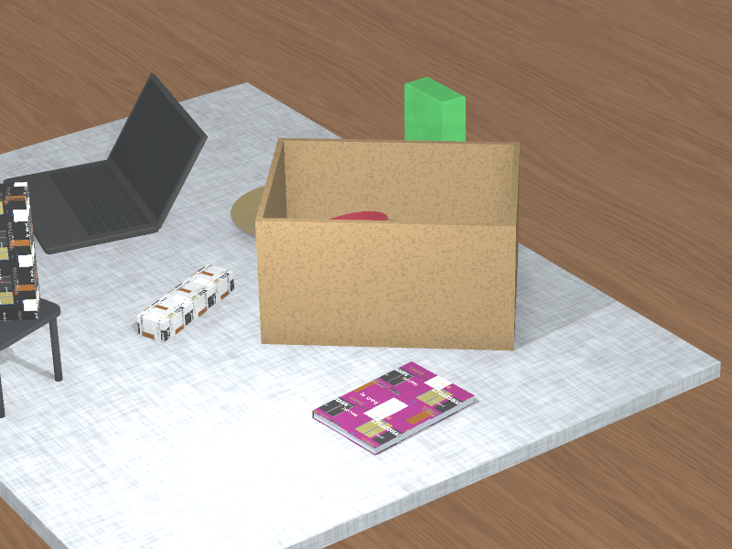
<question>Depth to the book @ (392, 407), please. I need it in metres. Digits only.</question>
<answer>3.16</answer>
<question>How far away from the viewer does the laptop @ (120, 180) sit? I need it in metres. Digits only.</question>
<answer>3.85</answer>
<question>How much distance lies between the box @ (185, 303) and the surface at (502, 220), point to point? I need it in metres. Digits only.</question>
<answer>0.55</answer>
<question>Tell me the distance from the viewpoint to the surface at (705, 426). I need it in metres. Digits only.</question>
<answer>4.65</answer>
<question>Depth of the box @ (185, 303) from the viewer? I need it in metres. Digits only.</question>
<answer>3.40</answer>
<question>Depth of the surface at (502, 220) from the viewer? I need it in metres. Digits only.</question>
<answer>3.54</answer>
